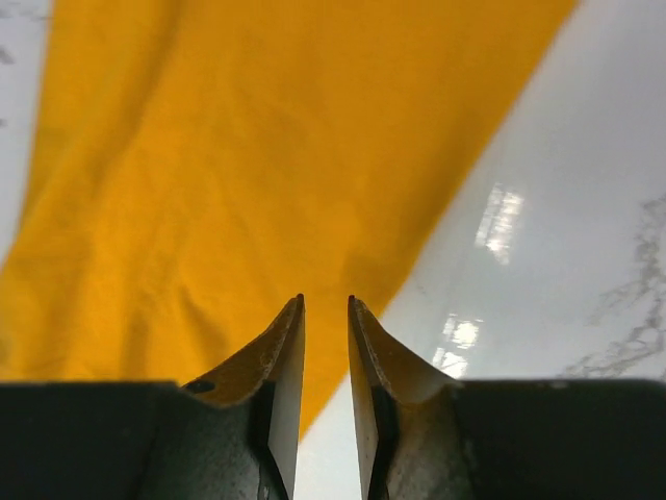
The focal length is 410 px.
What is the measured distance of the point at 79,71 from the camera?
18.4 centimetres

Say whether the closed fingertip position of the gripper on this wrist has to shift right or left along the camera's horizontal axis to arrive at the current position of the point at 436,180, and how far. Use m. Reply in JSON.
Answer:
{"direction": "right", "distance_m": 0.042}

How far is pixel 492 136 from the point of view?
0.503 ft

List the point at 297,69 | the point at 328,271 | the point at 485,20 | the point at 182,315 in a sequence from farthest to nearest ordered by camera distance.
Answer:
the point at 182,315 → the point at 328,271 → the point at 297,69 → the point at 485,20

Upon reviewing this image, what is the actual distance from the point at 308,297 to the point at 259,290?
2.4cm

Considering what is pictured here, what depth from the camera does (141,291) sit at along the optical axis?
20.8 centimetres

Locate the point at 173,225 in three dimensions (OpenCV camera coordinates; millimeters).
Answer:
(-75, -12, 193)

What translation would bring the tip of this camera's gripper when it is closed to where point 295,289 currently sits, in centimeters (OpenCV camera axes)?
(-1.5, -0.3, 3.8)

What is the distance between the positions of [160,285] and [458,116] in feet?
0.51

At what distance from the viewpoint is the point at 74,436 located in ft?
0.10

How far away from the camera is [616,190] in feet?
0.49

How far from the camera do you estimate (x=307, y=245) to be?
17.9 centimetres

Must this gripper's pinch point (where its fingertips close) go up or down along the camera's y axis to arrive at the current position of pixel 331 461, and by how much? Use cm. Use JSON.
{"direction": "down", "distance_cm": 9.2}

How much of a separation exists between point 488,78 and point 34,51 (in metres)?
0.21

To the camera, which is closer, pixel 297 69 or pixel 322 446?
pixel 297 69

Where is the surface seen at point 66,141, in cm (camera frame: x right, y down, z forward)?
(-12.8, -5.3, 19.5)

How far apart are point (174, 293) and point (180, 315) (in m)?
0.01

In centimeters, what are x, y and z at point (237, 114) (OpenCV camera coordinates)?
(-3.9, -5.8, 17.1)

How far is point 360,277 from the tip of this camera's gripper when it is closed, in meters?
0.03

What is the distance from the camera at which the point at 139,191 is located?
19.3 centimetres

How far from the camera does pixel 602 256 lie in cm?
15.5

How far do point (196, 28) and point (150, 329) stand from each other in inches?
5.64

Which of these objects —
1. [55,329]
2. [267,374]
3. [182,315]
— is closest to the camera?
[267,374]

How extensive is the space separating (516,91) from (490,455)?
0.481 feet

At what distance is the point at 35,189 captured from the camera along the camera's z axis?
0.21m

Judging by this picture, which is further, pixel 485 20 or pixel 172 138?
pixel 172 138
